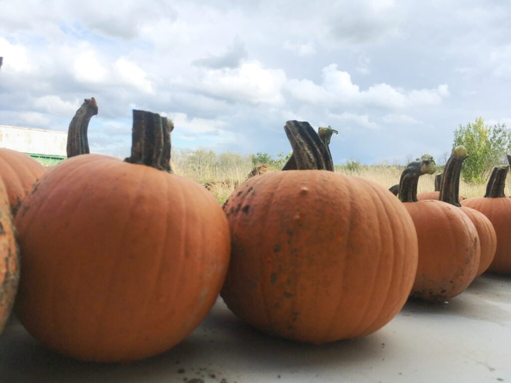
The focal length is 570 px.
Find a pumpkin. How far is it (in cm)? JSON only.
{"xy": [119, 251], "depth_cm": 53.7}
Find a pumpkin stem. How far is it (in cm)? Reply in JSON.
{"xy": [150, 140], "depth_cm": 61.0}
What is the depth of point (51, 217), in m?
0.549
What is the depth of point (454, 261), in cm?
86.2
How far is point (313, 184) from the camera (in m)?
0.657
